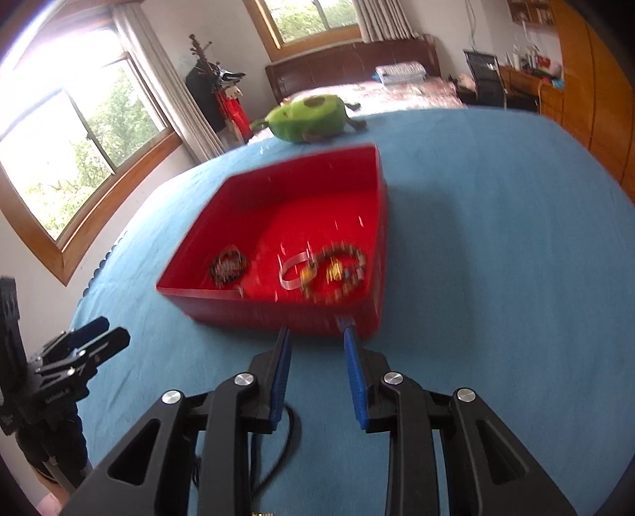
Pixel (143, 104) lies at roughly 1.286 m from the camera.
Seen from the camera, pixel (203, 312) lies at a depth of 0.246 m.
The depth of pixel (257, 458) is 0.162 m.
